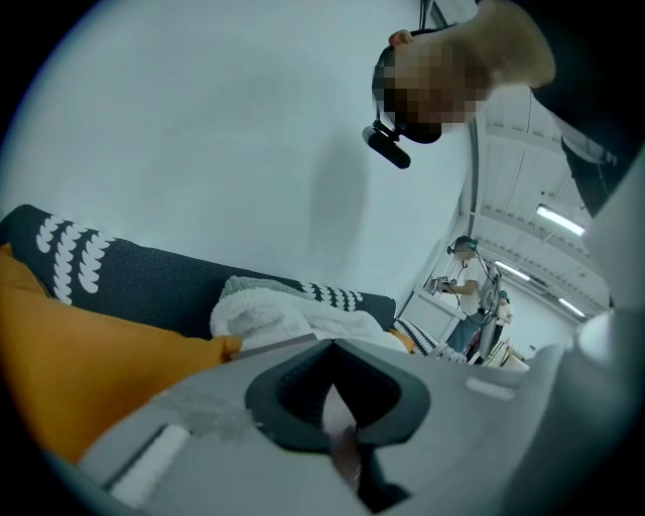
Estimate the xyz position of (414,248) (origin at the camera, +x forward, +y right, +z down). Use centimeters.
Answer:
(89.6, 55.1, -8.7)

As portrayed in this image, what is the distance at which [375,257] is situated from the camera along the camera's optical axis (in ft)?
2.095

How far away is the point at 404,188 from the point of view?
58.4 cm

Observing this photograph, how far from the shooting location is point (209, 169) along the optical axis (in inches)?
8.23

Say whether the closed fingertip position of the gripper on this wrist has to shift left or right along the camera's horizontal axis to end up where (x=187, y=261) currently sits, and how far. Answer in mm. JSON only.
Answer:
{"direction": "left", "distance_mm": 270}

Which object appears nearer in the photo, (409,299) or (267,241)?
(267,241)

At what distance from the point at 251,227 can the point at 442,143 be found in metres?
1.171

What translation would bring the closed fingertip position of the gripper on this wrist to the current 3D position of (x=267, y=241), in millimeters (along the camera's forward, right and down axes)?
(228, -149, -101)

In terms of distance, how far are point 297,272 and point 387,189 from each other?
0.441 meters

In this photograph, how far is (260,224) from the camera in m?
0.312

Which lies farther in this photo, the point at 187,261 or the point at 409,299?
the point at 409,299

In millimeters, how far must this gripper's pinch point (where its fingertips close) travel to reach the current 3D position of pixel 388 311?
800

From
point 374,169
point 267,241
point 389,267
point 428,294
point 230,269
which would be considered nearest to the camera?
point 230,269

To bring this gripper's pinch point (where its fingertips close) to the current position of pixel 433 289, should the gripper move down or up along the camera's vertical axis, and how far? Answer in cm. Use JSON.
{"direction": "down", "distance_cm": 19.3}

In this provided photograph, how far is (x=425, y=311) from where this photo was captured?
1126mm

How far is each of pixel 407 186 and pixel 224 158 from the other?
2.221 feet

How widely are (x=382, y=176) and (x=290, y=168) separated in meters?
0.337

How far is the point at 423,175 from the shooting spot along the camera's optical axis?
2.125 feet

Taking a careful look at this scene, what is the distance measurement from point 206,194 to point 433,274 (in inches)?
128.14

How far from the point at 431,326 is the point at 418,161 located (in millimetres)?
1196

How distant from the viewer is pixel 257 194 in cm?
28.3

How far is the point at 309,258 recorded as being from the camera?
432 millimetres

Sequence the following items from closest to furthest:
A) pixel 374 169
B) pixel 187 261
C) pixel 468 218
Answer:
pixel 187 261 → pixel 374 169 → pixel 468 218

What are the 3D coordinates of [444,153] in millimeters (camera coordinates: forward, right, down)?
(736, 773, -721)

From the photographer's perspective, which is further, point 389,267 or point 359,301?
point 389,267

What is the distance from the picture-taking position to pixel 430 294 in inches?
44.64

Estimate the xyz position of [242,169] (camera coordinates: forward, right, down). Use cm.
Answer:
(24.5, -16.6, -17.8)
